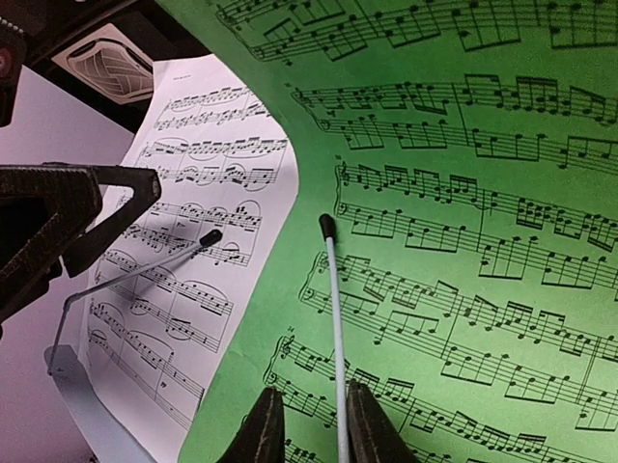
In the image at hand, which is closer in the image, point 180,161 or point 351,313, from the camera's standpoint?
point 351,313

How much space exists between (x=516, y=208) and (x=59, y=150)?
855 millimetres

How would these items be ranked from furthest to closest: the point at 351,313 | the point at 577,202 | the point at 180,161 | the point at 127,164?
the point at 127,164 > the point at 180,161 > the point at 351,313 > the point at 577,202

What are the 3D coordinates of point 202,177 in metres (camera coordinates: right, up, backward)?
(-0.070, 0.033, -0.203)

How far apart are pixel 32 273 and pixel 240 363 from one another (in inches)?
3.76

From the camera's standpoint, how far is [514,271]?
0.10 meters

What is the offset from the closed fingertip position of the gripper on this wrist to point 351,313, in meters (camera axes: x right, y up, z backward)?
(0.014, 0.020, -0.030)

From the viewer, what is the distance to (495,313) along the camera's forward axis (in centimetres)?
9.8

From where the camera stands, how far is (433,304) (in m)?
0.11

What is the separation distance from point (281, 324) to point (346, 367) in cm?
3.6

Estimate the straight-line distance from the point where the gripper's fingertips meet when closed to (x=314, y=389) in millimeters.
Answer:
27

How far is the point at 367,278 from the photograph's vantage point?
12.5 centimetres

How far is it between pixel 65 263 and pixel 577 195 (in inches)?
9.83

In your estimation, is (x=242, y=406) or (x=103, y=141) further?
(x=103, y=141)

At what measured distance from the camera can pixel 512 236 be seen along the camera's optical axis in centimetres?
10.1

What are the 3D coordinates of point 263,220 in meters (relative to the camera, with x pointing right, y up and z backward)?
(-0.024, 0.005, -0.167)

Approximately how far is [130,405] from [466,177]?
0.21 m

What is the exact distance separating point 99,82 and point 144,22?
0.74 m

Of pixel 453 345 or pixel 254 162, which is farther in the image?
pixel 254 162

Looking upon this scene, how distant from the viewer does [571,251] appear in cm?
8.9

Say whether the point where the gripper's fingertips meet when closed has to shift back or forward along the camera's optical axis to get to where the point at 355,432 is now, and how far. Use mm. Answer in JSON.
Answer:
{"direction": "back", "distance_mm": 22}

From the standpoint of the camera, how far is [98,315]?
0.20m

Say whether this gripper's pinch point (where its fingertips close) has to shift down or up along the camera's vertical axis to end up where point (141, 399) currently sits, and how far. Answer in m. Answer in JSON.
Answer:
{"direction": "down", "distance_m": 0.046}

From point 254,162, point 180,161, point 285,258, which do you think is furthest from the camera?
point 180,161

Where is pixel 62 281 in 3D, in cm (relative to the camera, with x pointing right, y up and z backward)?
(-60.6, -12.5, -64.0)

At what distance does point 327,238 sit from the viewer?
0.445 feet

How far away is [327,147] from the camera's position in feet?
0.44
